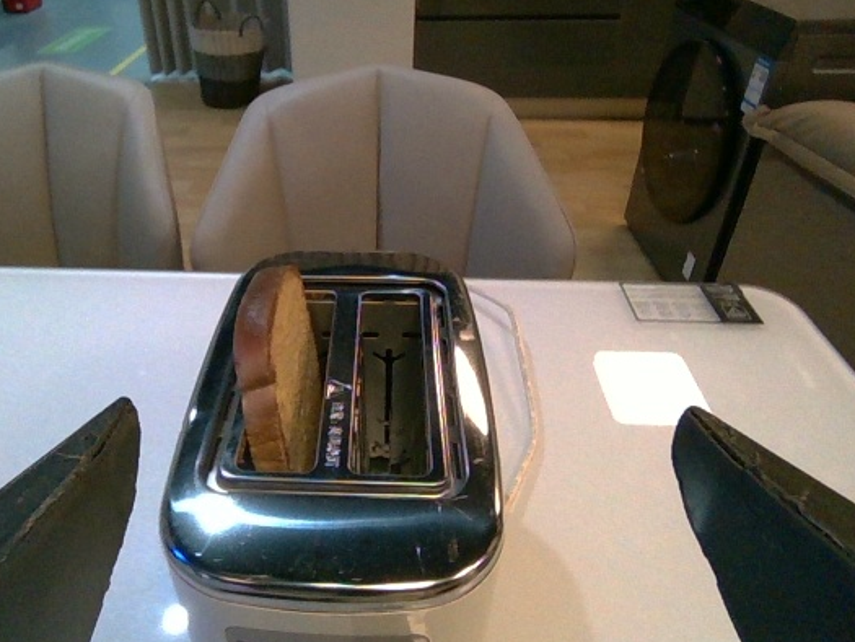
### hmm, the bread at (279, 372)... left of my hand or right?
Left

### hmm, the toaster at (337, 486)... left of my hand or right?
Left

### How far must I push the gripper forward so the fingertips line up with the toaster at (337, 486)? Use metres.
0.12m

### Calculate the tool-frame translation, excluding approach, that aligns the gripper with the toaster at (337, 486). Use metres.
Left: 0.01m; down: 0.15m

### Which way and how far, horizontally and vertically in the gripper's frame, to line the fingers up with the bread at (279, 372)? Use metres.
Left: 0.04m; down: 0.13m

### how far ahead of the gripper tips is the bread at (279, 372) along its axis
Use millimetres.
174mm

